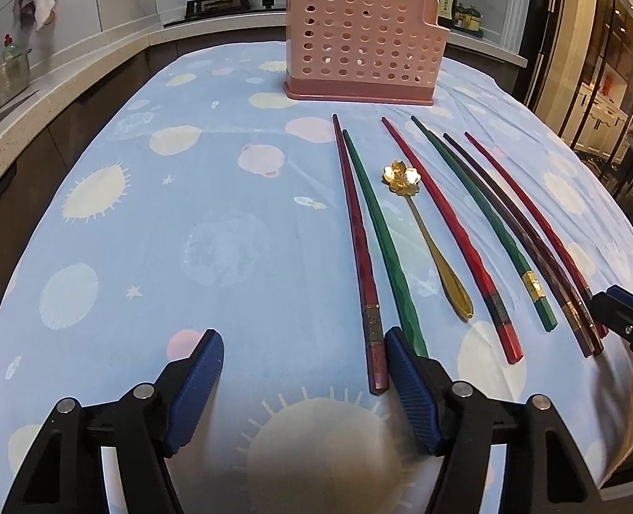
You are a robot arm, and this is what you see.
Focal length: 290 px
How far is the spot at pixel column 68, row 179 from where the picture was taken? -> Approximately 19.0 cm.
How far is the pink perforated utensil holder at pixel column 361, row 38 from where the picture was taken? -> Approximately 23.6 cm.
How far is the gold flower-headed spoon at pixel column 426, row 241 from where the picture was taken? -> Approximately 16.4 cm.
